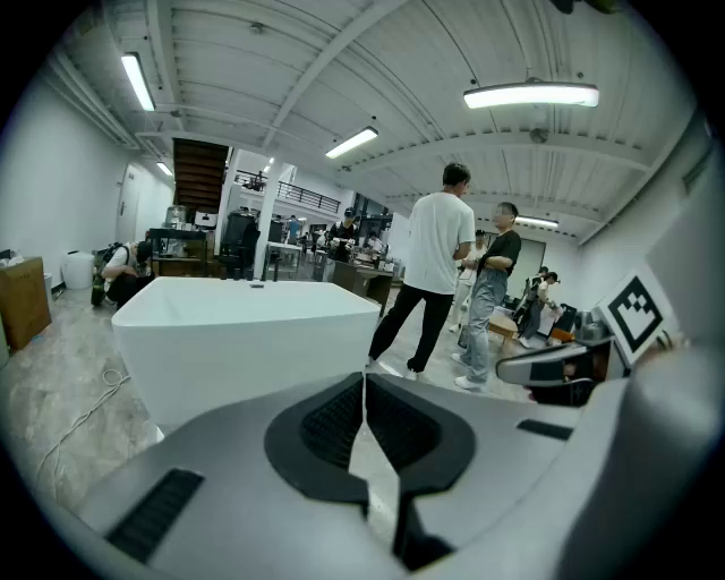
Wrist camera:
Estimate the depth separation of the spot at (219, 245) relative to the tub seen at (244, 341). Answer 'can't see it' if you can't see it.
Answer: 7.5 feet
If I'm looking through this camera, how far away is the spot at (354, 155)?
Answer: 9.8 feet
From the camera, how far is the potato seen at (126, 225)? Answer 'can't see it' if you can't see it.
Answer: can't see it
